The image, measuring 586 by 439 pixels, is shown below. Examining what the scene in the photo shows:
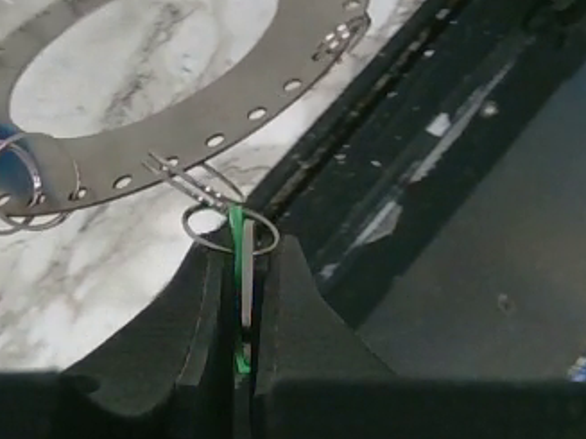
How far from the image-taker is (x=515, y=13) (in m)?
0.474

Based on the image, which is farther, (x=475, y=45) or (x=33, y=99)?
(x=475, y=45)

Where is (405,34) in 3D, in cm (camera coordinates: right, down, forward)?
(7.1, -11.6, 43.3)

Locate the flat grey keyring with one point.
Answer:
(323, 9)

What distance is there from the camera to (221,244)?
134 mm

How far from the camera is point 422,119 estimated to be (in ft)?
1.539

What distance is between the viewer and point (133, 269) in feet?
1.293

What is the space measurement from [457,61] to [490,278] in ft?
0.665

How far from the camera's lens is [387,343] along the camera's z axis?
0.547 metres

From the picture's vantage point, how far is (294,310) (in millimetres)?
100

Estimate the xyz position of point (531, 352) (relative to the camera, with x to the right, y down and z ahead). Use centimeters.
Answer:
(22.5, 12.4, 67.5)

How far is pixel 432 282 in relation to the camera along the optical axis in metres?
0.546

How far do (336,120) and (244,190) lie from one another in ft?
0.239

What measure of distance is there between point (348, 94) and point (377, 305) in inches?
6.68

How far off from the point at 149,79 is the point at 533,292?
0.426 metres

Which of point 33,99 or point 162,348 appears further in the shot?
point 33,99

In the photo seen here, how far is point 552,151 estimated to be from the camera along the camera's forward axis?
559 millimetres

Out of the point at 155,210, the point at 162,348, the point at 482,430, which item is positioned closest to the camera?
the point at 482,430
